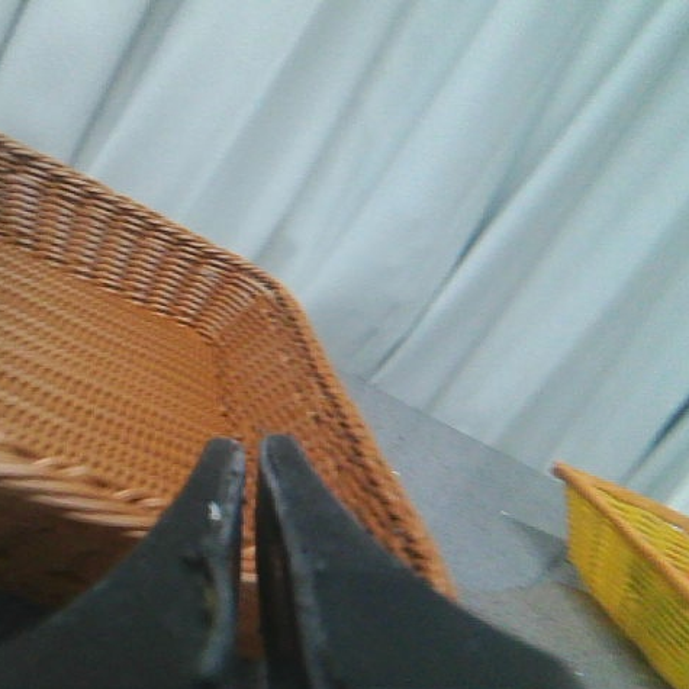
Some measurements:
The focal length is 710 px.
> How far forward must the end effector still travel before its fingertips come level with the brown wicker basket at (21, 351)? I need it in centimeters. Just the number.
21.7
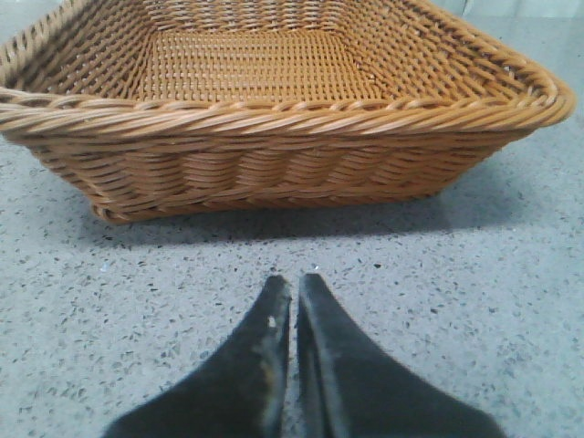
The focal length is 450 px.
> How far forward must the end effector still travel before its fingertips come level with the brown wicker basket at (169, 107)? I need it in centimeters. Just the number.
5.6
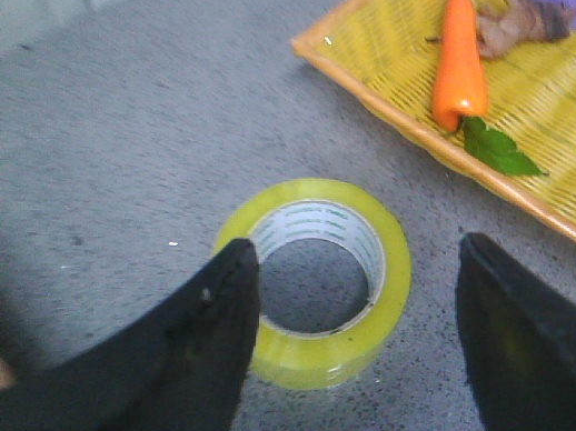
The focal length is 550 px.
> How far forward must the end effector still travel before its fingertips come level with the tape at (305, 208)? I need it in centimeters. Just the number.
20.2
